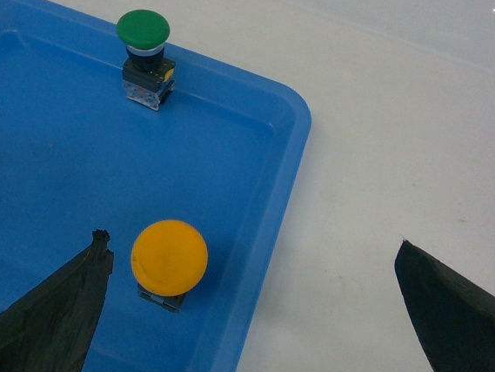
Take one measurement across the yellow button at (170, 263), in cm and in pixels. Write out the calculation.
True span ≈ 3.8 cm
Edge pixels: (133, 244), (201, 279)
Apparent span = √((201 − 133)² + (279 − 244)²) = 76 px
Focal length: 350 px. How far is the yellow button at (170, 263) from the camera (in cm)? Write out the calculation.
Distance from the camera = focal length × true span ÷ apparent span = 350 × 3.8 ÷ 76 = 17.5 cm
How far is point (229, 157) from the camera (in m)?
0.293
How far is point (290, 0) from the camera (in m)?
0.414
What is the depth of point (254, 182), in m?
0.284
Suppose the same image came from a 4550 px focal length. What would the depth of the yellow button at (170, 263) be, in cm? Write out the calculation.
Distance from the camera = focal length × true span ÷ apparent span = 4550 × 3.8 ÷ 76 = 227.5 cm
